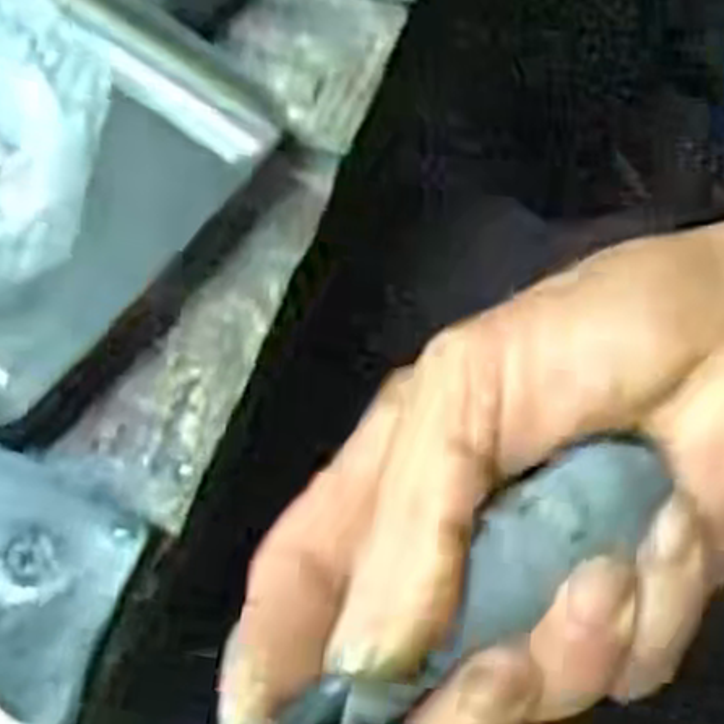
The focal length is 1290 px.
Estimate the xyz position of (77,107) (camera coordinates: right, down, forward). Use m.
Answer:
(-0.059, -0.053, 0.282)

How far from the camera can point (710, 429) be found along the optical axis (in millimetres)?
223

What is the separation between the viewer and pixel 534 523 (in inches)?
8.75

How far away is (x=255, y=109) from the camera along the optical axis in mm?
292

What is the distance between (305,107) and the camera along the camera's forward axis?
1.005ft

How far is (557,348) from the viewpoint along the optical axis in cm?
22.2

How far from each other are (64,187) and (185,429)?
2.27 inches

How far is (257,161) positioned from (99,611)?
0.105 metres

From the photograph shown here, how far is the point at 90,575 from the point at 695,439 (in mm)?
114

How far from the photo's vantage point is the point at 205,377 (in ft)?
0.899

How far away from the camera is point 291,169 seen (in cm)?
29.7

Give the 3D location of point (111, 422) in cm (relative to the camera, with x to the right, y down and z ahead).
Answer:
(-5.0, 1.3, 26.8)

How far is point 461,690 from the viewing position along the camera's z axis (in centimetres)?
21.8

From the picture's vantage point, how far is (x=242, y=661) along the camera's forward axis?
233 mm

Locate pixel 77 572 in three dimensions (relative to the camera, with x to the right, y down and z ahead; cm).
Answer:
(-5.2, 3.9, 24.4)

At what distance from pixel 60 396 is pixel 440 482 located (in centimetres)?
9.1

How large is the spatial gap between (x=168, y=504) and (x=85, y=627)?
0.107ft
